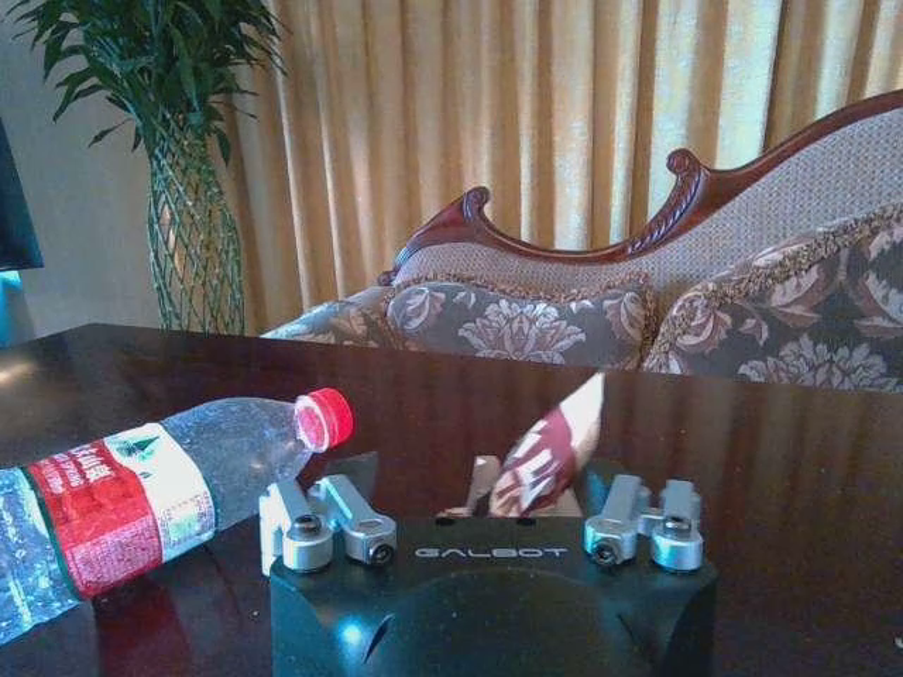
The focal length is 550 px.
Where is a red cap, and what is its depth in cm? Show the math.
Position in the image: (325, 419)
Endpoints: (312, 393), (332, 446)
Apparent size = sqrt((332 - 312)^2 + (446 - 393)^2) = 57 px
Real size: about 3.1 cm
Distance from the camera = focal length * real size / apparent size = 550 * 3.1 / 57 = 29.9 cm
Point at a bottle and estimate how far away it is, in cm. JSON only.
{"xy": [114, 507], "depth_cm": 21.2}
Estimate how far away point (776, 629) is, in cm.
19.7
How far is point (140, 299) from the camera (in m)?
2.655
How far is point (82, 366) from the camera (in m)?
0.523
